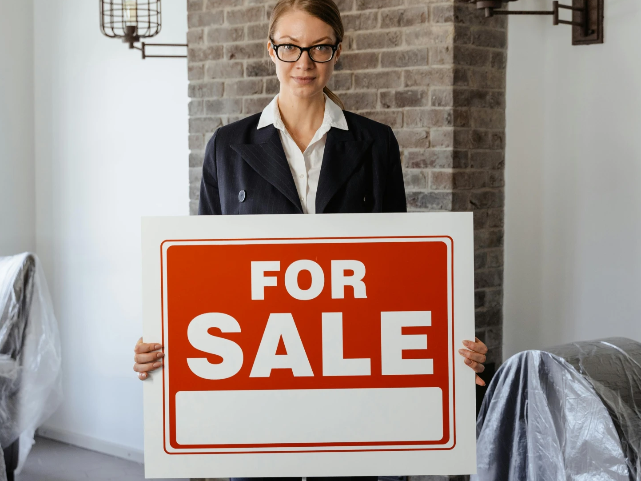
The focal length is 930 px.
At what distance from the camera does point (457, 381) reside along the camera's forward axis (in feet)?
5.52

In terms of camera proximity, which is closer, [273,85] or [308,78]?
[308,78]

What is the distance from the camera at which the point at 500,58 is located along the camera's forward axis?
3.04m

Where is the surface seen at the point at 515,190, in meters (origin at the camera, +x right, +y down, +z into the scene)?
(0.64, -0.17, 3.07)

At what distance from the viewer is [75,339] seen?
14.6ft

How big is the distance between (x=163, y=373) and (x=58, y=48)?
315cm

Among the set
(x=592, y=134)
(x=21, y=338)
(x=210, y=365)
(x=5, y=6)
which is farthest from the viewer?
(x=5, y=6)

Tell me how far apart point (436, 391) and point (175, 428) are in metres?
0.48

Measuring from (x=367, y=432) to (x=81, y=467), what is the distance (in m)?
2.77

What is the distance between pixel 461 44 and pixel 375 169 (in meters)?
1.16

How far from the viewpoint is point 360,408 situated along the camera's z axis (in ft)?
5.51

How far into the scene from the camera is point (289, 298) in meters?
1.68

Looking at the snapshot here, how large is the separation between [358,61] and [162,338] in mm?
1656

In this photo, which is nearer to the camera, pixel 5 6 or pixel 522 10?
pixel 522 10

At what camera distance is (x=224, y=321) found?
5.51 ft

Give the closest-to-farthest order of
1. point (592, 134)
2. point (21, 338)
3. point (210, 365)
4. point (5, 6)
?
1. point (210, 365)
2. point (592, 134)
3. point (21, 338)
4. point (5, 6)

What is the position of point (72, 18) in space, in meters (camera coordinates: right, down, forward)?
(-1.18, -1.05, 4.35)

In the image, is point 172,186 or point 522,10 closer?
point 522,10

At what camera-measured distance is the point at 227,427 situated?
1.68 m

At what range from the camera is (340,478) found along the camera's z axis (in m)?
1.82

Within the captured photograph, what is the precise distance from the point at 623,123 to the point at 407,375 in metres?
1.49

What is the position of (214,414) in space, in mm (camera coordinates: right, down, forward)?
(-192, 314, 1675)

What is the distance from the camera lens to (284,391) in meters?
1.68
